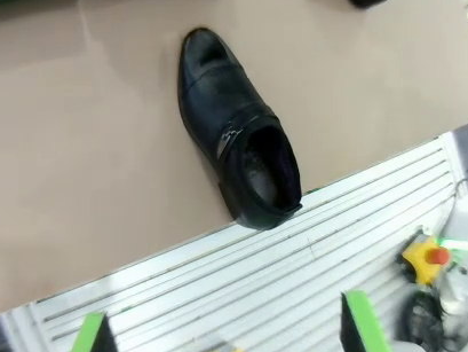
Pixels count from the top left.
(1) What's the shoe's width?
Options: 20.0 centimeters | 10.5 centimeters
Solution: 10.5 centimeters
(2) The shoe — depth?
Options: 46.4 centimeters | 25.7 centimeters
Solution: 46.4 centimeters
